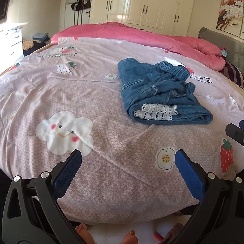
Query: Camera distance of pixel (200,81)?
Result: About 36 cm from the camera.
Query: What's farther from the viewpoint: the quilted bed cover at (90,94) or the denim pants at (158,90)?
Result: I think the quilted bed cover.
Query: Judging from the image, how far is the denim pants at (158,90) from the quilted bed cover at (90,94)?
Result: Somewhere around 13 cm.
